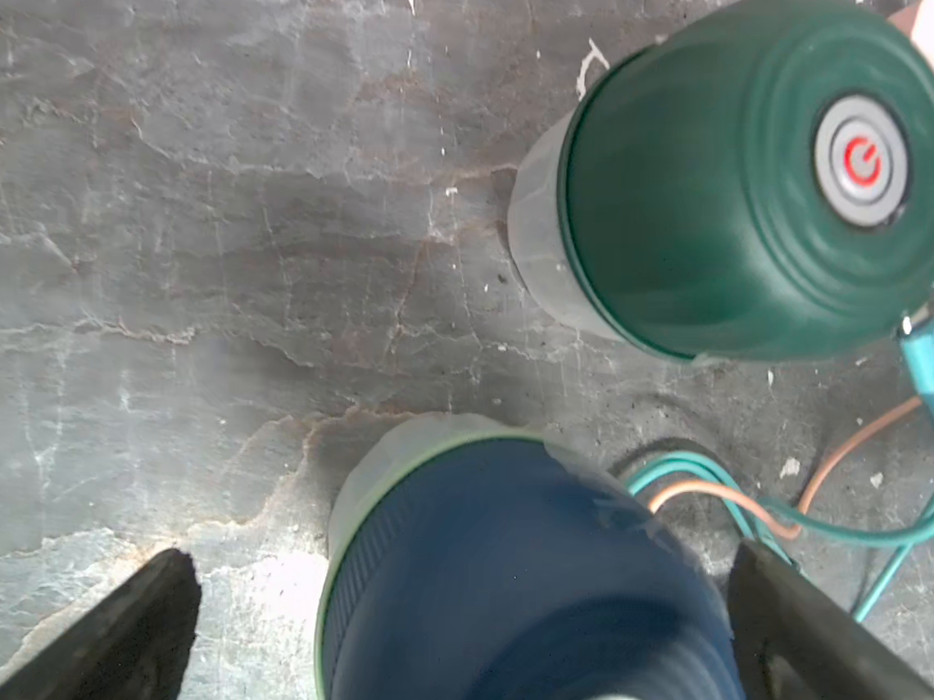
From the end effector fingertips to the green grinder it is 9 centimetres.
